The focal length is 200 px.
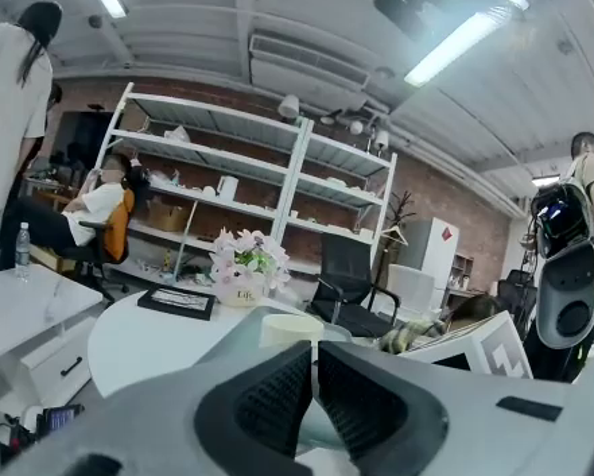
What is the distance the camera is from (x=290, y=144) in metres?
2.277

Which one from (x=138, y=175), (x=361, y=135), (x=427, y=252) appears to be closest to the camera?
(x=138, y=175)

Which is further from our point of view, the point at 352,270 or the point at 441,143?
the point at 441,143

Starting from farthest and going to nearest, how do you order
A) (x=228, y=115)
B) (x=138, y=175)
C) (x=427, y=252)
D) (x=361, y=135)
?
(x=361, y=135) > (x=427, y=252) > (x=228, y=115) > (x=138, y=175)

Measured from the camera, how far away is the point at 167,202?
222.3cm

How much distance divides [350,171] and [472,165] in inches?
93.24

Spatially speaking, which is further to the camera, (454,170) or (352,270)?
(454,170)

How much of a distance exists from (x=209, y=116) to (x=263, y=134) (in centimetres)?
61.5

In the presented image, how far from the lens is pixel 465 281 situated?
276.8 cm

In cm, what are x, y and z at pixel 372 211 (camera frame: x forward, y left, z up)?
(258.9, -100.4, 36.6)

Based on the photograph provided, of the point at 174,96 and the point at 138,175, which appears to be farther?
the point at 174,96

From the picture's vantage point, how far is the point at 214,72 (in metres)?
2.228

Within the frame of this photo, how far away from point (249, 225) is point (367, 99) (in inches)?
82.92

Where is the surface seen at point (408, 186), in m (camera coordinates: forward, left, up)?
(2.765, -1.678, 0.790)

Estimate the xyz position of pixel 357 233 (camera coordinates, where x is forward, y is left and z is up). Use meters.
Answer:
(2.066, -0.634, 0.044)

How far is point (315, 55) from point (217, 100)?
142.5 cm

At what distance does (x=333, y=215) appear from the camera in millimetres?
2618

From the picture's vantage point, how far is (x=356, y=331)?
1.076m

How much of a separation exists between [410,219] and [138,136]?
11.668ft

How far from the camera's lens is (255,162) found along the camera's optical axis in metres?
1.836

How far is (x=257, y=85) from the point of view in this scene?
229.0cm

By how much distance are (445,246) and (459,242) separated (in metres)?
1.182

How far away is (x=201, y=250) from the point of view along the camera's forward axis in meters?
2.347
